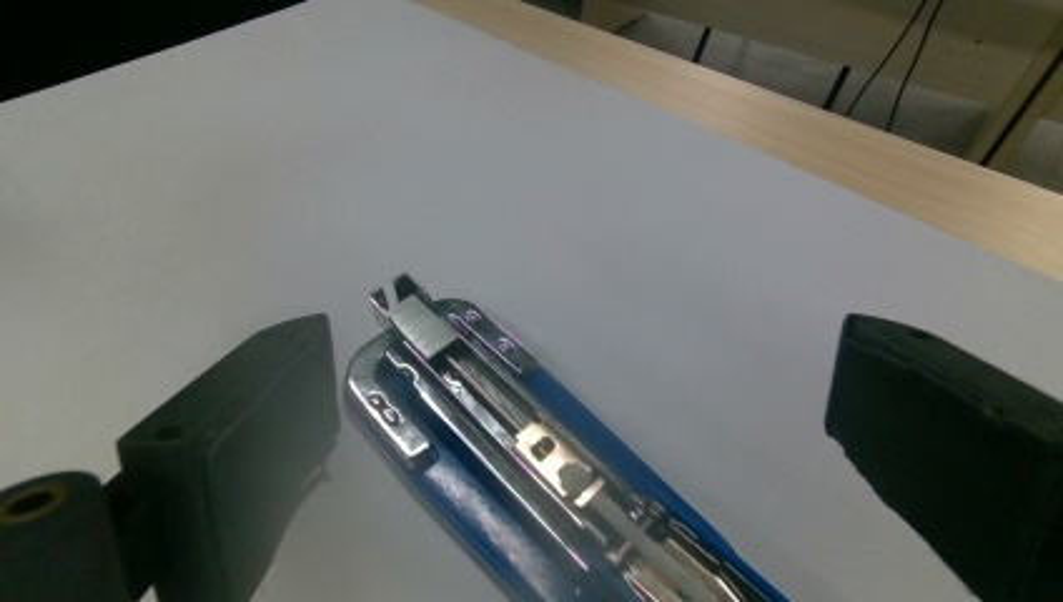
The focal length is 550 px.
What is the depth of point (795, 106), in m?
0.349
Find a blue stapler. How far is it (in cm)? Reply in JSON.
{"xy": [580, 533], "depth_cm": 13.1}
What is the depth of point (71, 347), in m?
0.211
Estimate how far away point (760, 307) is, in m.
0.212
